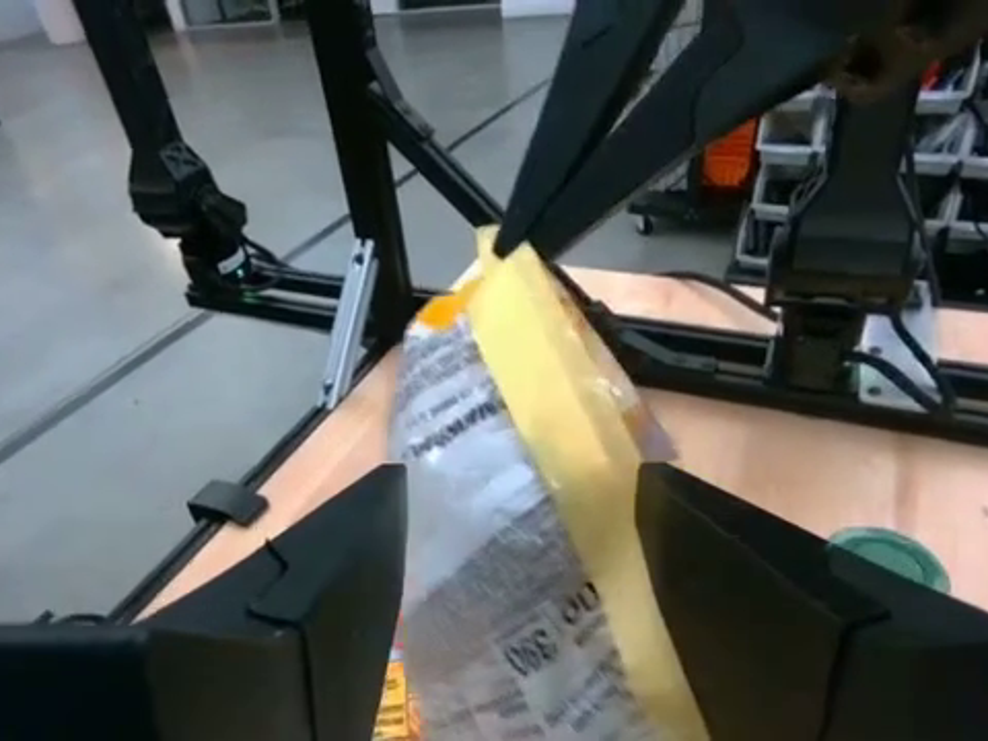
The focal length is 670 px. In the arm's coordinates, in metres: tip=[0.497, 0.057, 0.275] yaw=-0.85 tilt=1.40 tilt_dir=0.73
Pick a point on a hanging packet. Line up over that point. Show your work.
Hanging packet: at (515, 474)
Spot straight below the gripper: (520, 501)
Gap right in the picture ≈ 0.000 m
Gap up in the picture ≈ 0.004 m
Picture right, in the arm's axes = (cos(yaw), sin(yaw)) = (cos(-0.85), sin(-0.85)) = (0.660, -0.751)
Picture up, in the arm's axes = (-sin(yaw), cos(yaw)) = (0.751, 0.660)
Move = gap right × picture right + gap up × picture up = 0.000 × (0.660, -0.751) + 0.004 × (0.751, 0.660) = (0.003, 0.003) m
New position = tip + move = (0.497, 0.057) + (0.003, 0.003) = (0.500, 0.060) m
Distance to move = √(0.003² + 0.003²) = 0.004 m
Lined up before the move (within 0.02 m)? 0.004 < 0.02, so yes
